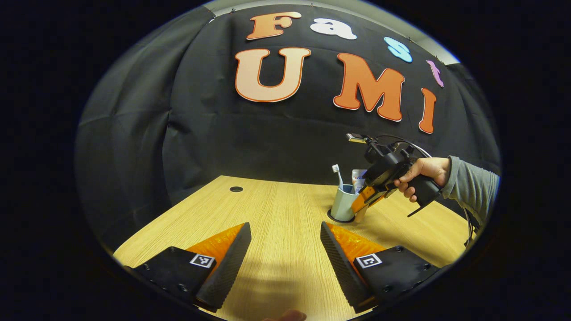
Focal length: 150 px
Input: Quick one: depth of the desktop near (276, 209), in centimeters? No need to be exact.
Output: 47 cm
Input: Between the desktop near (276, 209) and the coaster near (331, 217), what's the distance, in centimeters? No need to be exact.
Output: 19 cm
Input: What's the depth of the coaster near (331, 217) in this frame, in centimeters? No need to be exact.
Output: 43 cm
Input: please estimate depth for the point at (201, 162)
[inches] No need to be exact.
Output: 25 in
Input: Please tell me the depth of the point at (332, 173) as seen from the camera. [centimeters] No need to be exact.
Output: 65 cm
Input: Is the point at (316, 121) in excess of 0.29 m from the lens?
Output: yes
